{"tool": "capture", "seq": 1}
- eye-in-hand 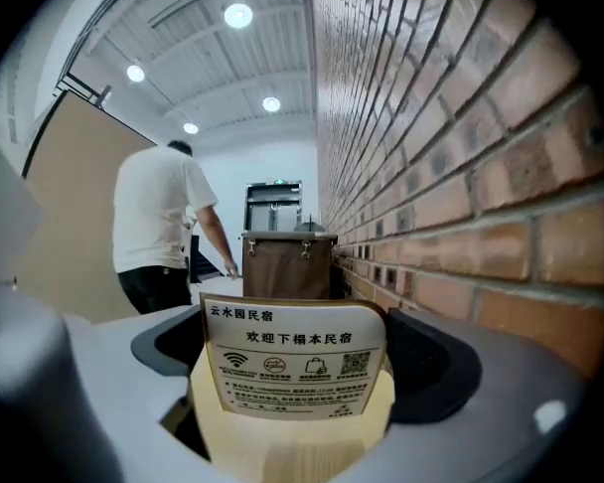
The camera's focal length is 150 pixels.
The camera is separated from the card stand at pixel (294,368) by 3.1 in.
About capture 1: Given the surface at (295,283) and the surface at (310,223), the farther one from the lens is the surface at (310,223).
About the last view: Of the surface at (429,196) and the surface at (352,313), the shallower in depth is the surface at (352,313).
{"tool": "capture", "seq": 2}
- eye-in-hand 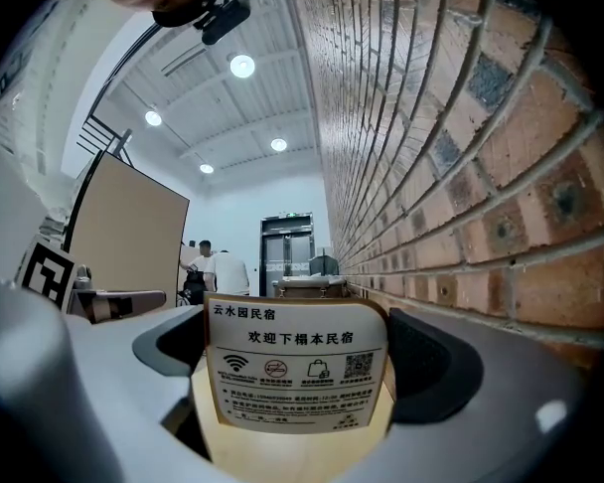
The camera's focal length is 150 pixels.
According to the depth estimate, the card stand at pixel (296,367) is 3.0 in from the camera.
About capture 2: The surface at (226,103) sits 116.4 in from the camera.
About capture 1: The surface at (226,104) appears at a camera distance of 135.1 in.
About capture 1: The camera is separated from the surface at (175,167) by 19.3 in.
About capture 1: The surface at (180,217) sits 22.0 in from the camera.
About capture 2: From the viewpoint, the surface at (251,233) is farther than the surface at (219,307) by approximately 192.6 in.
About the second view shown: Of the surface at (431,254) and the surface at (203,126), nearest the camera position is the surface at (431,254).
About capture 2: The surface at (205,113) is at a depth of 119.9 in.
